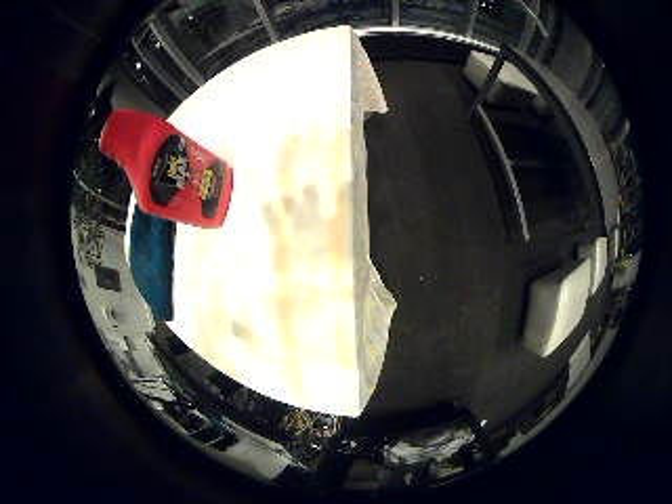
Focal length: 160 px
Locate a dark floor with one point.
[463, 232]
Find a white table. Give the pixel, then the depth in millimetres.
[295, 274], 160 millimetres
